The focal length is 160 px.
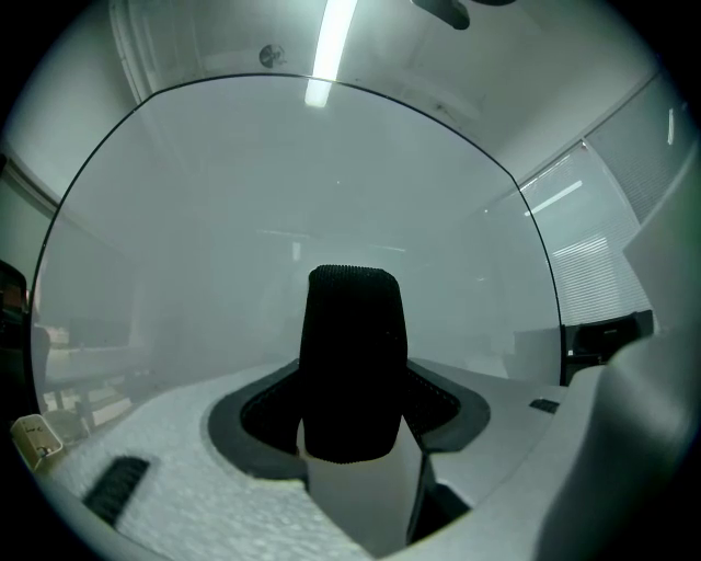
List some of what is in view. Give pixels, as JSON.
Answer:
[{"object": "whiteboard", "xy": [328, 185]}, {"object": "eraser", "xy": [354, 368]}]

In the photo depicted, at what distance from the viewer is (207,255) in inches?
4.22

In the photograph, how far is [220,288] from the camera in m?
0.106

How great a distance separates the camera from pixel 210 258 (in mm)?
108
